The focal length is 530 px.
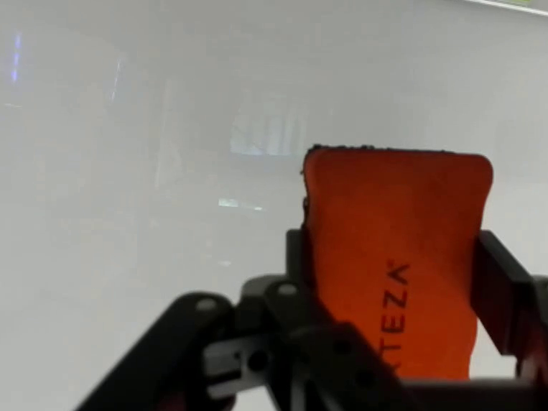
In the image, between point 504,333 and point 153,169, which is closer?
point 504,333

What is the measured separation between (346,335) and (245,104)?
0.194 meters

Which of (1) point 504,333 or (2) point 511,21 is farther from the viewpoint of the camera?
(2) point 511,21

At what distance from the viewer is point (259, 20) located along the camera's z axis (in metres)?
0.264

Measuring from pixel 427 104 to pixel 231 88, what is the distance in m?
0.103

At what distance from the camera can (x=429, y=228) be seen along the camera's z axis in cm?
14.6

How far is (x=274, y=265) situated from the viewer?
0.300m

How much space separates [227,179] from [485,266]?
16.5cm

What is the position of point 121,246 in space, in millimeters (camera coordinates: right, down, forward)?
(-81, 22, 285)

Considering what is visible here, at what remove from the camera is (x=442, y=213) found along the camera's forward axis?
146 millimetres

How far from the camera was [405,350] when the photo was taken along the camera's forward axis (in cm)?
15.4

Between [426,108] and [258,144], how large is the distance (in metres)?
0.090

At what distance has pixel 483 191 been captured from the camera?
0.147 metres

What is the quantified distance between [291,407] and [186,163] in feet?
0.624

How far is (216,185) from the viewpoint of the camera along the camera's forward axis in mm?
286

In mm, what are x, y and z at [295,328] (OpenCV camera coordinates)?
(4, 25, 106)

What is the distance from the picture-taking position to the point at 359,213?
0.470 ft

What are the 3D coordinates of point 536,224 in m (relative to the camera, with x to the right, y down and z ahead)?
(0.146, 0.011, 0.289)

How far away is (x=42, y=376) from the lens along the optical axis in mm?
305

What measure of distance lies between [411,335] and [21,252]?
0.714ft

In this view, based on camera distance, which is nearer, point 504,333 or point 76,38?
point 504,333
